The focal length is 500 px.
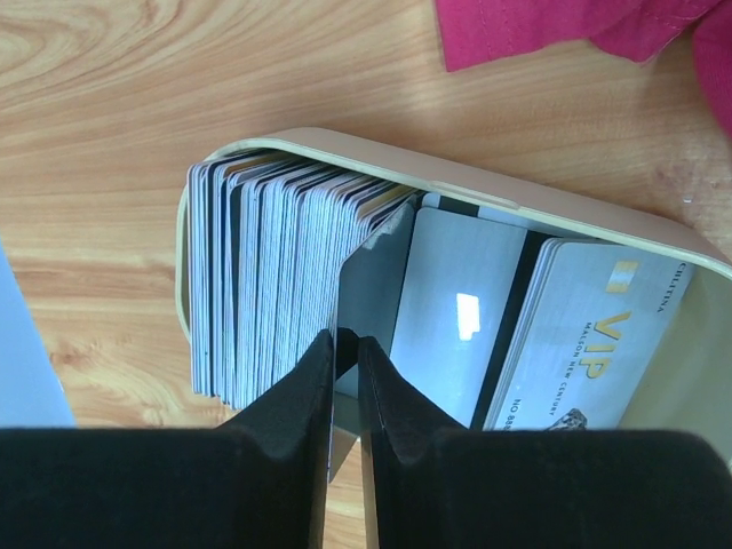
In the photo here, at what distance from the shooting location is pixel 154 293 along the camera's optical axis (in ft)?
0.810

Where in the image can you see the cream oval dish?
[591, 206]

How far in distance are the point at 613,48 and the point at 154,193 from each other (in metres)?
0.188

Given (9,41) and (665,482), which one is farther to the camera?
(9,41)

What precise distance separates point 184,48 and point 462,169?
120mm

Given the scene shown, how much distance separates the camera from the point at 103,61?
20.5 cm

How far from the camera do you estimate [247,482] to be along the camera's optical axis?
0.039 meters

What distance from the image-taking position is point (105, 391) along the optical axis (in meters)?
0.290

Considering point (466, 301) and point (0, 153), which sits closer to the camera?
point (466, 301)

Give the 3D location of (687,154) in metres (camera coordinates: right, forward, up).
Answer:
(0.100, 0.155, 0.037)

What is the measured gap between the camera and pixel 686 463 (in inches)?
1.32

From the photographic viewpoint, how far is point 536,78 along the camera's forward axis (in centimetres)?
16.0

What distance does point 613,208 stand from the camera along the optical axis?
155mm

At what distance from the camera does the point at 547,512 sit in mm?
31

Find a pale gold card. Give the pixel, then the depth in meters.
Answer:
(596, 332), 0.160 meters

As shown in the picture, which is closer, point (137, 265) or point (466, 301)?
point (466, 301)

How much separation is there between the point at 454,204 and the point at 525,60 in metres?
0.051

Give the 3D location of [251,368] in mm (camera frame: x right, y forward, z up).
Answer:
(-38, 162, -31)

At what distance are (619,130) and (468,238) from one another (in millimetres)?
58

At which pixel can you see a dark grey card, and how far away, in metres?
(370, 280), 0.156 metres
